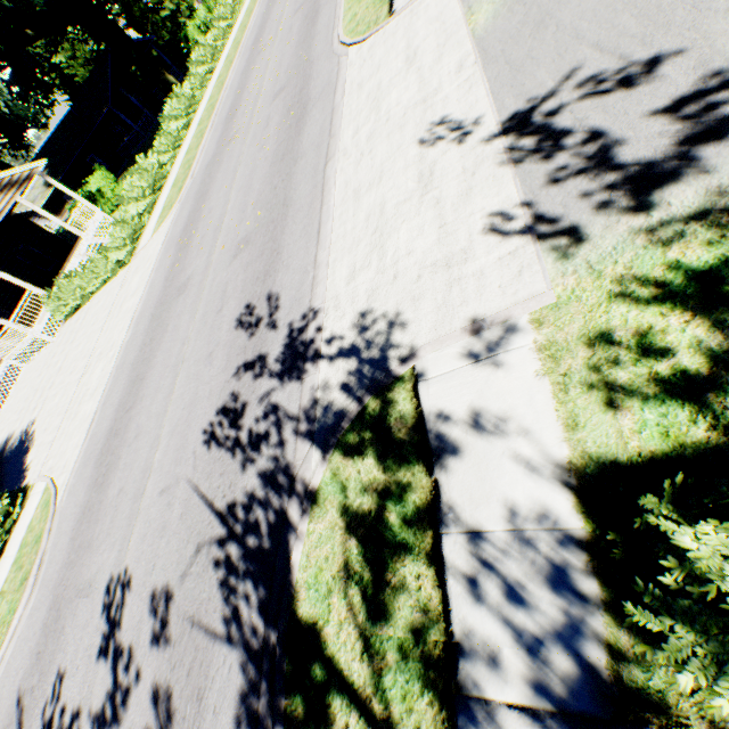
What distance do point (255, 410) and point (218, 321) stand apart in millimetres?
3373

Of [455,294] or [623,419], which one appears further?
[455,294]

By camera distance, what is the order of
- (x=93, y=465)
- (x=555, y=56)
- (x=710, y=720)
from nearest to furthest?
(x=710, y=720) < (x=555, y=56) < (x=93, y=465)

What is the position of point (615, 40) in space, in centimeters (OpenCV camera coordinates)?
(329, -424, 477)

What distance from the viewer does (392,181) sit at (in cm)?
644

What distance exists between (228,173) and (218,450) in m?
11.1

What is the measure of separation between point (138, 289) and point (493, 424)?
48.9 feet

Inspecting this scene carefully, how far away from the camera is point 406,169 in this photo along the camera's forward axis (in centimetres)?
636

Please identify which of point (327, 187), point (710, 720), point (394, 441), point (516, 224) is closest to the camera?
point (710, 720)

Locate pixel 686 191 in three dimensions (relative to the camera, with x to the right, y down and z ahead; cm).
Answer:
(307, -165, 348)

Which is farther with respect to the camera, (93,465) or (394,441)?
(93,465)

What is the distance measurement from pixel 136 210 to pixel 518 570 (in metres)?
21.6

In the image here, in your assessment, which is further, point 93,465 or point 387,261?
point 93,465

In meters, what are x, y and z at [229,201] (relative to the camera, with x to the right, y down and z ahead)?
(-4.39, -5.31, 11.85)

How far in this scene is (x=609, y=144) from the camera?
13.8 feet

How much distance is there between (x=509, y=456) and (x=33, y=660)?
10316 mm

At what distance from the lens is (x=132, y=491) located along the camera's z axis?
7.71m

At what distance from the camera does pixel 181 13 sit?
139ft

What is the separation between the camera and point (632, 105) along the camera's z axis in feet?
13.8

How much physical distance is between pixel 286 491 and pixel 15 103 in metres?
56.6

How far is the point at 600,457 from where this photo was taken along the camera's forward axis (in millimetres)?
2943

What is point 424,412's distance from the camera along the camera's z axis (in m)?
4.10

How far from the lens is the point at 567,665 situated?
256 centimetres
